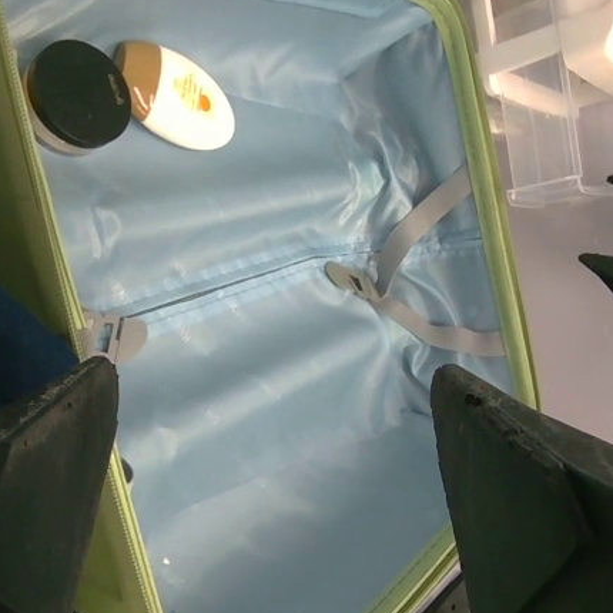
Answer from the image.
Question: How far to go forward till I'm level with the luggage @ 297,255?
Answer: around 10.5 inches

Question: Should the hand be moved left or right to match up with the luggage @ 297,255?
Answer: right

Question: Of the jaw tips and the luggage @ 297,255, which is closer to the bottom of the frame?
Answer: the jaw tips

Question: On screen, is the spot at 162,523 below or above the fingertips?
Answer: below

